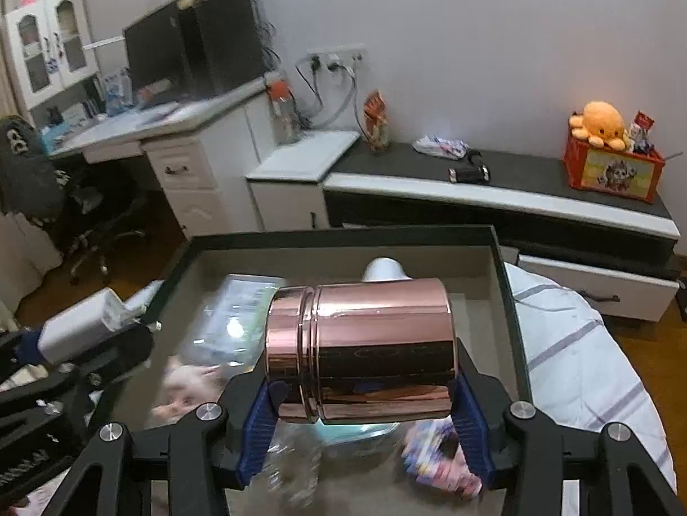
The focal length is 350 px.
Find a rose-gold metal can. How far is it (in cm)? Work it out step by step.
Location: (367, 351)
Endpoints: (265, 359), (455, 347)
Span in the image = √((455 − 265)² + (359 − 347)²) = 190 px
Real span ≈ 5.2 cm
Depth = focal length × real span / span in the image = 350 × 5.2 / 190 = 9.6 cm
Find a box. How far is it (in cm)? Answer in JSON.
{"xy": [593, 168], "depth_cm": 88.1}
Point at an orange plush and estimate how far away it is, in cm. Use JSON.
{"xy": [599, 125], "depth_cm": 80.3}
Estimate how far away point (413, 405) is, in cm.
9.0
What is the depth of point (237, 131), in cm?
109.9
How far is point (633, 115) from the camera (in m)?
0.88
